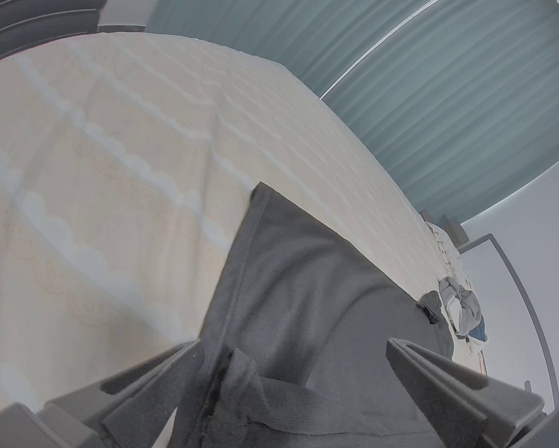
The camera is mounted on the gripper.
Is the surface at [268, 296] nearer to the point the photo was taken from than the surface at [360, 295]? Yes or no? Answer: Yes.
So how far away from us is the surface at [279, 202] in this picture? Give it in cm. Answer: 20.4 centimeters.
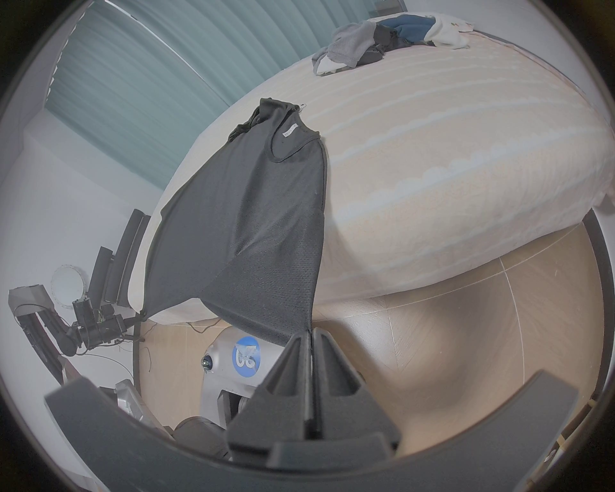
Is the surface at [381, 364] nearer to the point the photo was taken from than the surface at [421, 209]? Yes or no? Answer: No.
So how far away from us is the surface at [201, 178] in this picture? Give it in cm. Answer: 39.0 centimeters.
